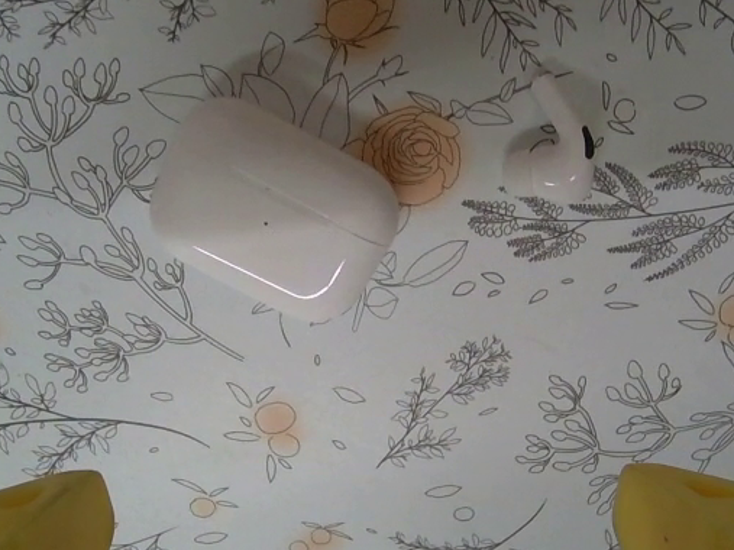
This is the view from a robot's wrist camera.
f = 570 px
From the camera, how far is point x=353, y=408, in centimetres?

17.3 centimetres

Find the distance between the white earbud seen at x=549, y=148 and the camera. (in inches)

5.7 inches

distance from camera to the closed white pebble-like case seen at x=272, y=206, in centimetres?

13.5 centimetres

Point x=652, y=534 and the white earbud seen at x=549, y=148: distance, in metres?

0.094 metres

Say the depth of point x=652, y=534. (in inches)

3.3 inches

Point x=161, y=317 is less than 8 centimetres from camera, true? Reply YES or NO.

NO

